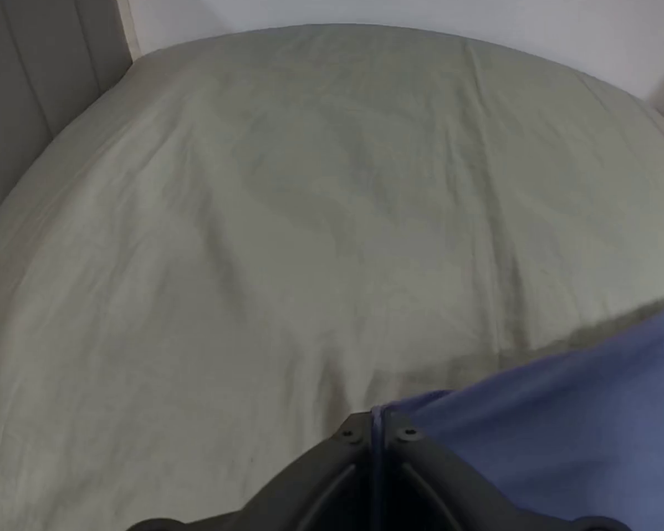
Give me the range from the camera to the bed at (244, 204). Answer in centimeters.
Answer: 21.3 centimeters.
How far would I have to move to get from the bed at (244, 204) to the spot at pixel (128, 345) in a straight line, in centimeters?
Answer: 11.8 centimeters.
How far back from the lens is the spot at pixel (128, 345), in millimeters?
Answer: 156 millimeters.
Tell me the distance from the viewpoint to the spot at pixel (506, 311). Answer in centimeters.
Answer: 15.9 centimeters.
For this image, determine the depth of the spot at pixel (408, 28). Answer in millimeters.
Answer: 540 millimeters.
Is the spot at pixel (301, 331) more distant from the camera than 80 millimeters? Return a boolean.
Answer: True
